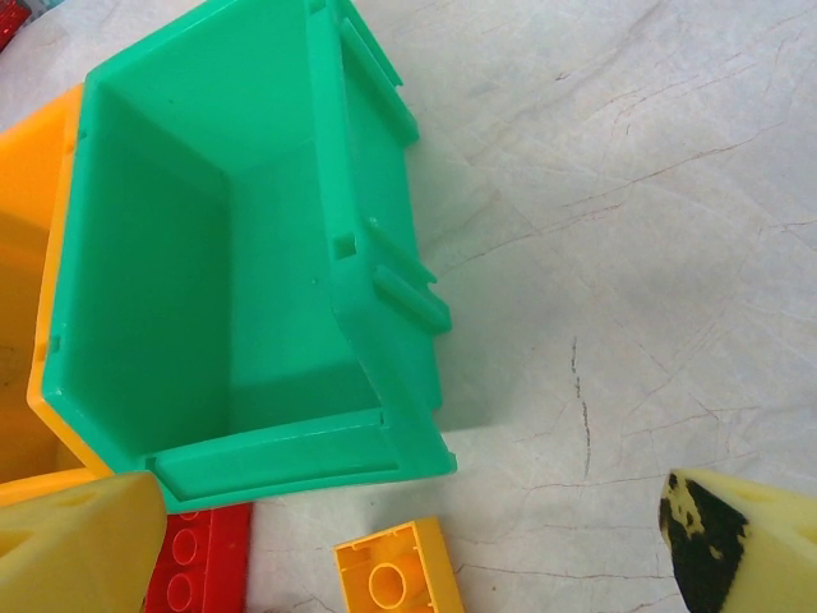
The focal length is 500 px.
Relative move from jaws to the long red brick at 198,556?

left 8.0 cm, then down 9.7 cm, then forward 6.1 cm

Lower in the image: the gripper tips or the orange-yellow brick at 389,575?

the orange-yellow brick at 389,575

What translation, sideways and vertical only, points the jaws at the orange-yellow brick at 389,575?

left 0.6 cm, then down 7.4 cm

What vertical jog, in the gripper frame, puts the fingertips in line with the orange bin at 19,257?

down 2.5 cm

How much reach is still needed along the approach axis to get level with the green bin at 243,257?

around 16.7 cm

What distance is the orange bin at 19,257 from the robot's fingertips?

around 29.3 cm

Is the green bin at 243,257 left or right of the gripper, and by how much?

left 8.2 cm

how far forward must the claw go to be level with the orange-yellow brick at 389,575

around 3.7 cm

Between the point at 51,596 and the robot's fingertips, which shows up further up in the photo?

the robot's fingertips

